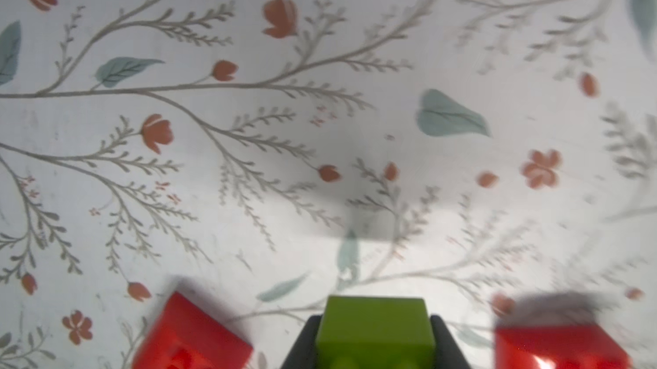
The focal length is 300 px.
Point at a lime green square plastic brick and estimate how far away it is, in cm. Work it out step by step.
Location: (374, 336)
Edge pixels: (317, 361), (433, 361)
Apparent span = 433 − 317 = 116 px
Actual span ≈ 2.9 cm
Depth = focal length × actual span / apparent span = 300 × 2.9 / 116 = 7.5 cm
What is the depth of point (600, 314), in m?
0.136
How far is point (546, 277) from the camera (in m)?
0.135
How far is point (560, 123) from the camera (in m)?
0.126
